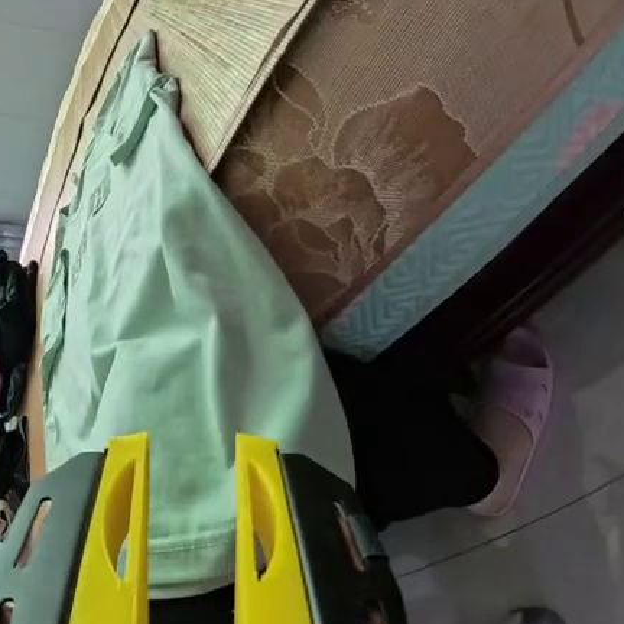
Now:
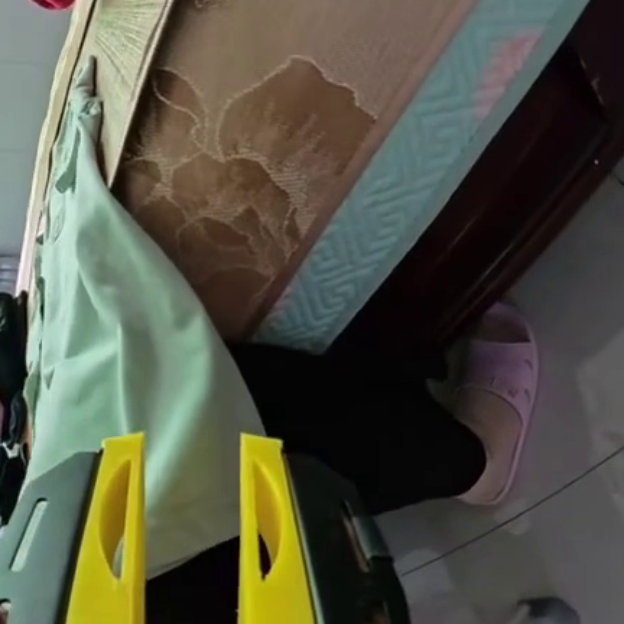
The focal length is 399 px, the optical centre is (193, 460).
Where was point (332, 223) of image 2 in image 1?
[415, 243]
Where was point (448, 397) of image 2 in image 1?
[468, 412]
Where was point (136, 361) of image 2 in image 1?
[231, 355]
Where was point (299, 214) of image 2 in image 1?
[389, 230]
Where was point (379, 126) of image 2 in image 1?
[478, 163]
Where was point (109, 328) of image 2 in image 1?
[188, 316]
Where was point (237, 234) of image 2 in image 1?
[328, 240]
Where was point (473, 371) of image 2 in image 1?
[490, 389]
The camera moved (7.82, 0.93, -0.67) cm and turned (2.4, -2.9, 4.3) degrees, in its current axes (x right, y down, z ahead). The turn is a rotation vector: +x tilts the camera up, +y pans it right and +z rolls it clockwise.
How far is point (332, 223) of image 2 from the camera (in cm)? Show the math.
Same point in image 1: (415, 243)
Lens distortion: too large to triangulate
Estimated depth ≈ 30.7 cm
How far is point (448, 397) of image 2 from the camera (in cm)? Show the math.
Same point in image 1: (468, 412)
Lens distortion: too large to triangulate
Estimated depth ≈ 65.8 cm
